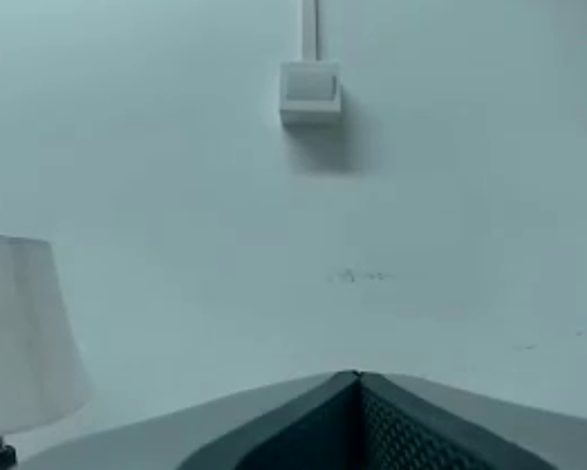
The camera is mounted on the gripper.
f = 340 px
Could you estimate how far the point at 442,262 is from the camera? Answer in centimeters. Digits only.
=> 45.9
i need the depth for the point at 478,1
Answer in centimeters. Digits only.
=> 51.1
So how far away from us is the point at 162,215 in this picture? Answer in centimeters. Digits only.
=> 47.7
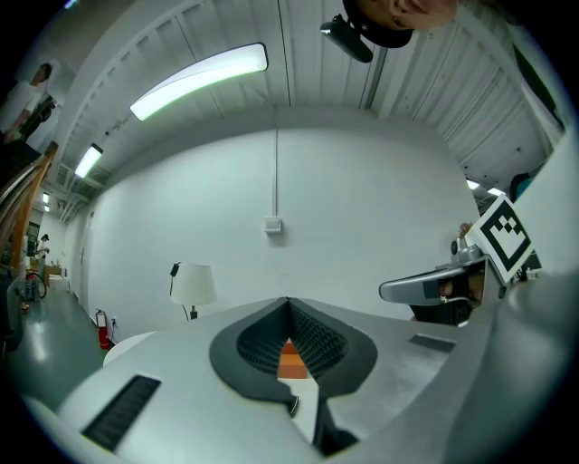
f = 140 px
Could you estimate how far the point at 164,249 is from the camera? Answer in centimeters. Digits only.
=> 78.1
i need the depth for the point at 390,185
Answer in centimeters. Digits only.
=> 77.0
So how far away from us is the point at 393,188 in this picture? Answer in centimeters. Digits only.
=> 76.2
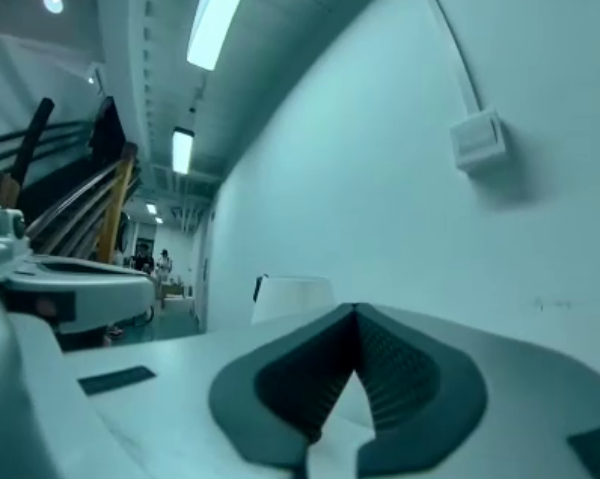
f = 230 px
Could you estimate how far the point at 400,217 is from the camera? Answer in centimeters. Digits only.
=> 45.7
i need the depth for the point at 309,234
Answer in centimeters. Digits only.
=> 80.7
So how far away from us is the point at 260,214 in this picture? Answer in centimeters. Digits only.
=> 136.5
